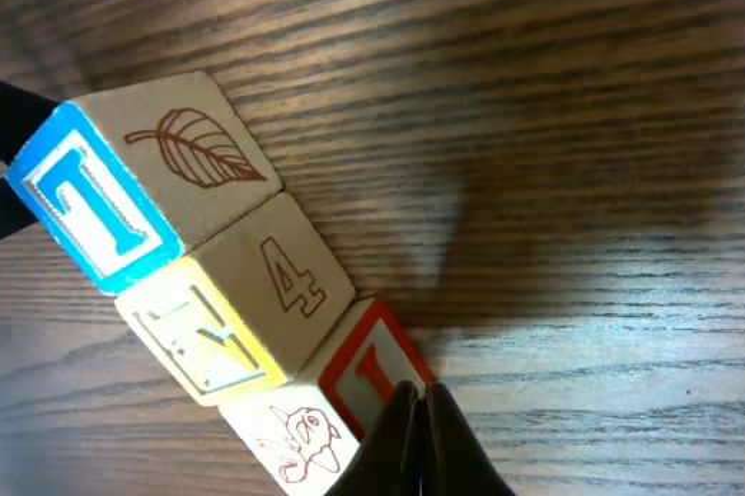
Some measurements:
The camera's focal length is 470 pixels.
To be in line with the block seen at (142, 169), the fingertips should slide 46mm to the left.
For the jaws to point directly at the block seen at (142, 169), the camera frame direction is up.
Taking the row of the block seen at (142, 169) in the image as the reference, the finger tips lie below it.
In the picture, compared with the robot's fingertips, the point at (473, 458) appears lower.
